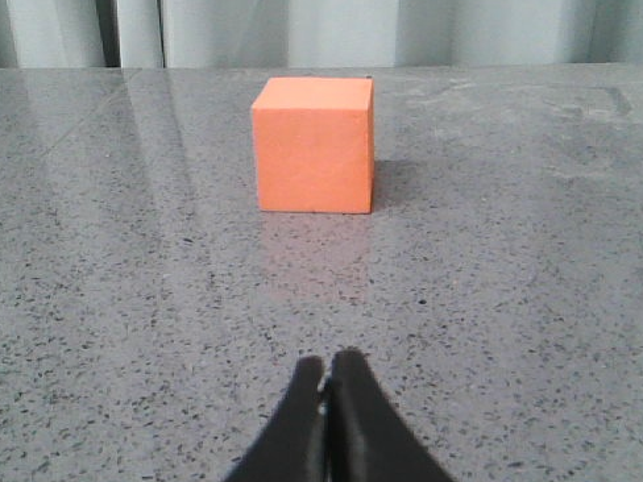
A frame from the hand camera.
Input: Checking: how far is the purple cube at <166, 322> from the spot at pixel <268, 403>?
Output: not found
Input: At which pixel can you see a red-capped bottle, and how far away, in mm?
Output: not in the image
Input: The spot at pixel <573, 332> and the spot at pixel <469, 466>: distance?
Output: 86mm
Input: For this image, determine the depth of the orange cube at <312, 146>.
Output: 339mm
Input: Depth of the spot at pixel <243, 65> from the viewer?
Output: 663mm
